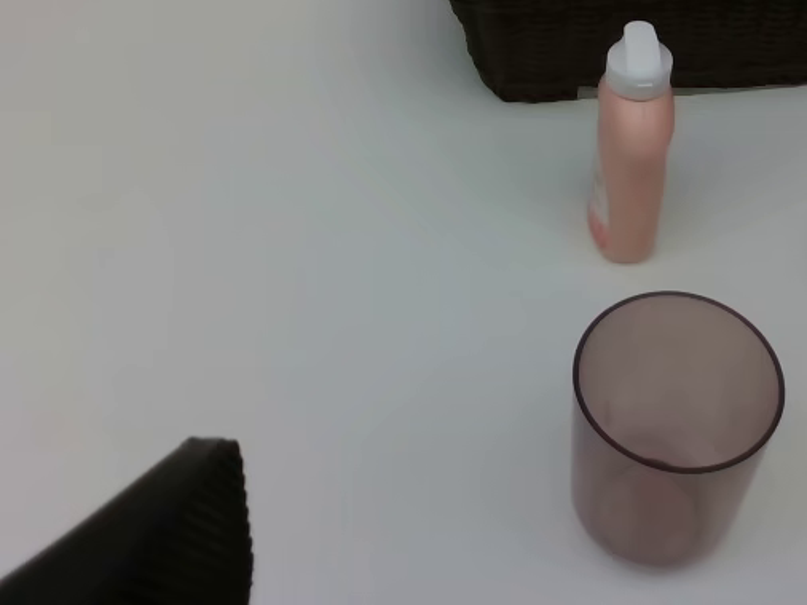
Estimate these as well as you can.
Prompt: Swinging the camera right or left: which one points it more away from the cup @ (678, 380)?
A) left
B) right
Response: A

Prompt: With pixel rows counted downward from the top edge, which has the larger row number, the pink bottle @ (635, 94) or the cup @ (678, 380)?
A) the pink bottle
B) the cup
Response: B

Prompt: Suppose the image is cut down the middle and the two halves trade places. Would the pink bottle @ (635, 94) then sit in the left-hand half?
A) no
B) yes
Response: B

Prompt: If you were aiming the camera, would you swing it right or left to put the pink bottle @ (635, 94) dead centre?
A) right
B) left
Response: A

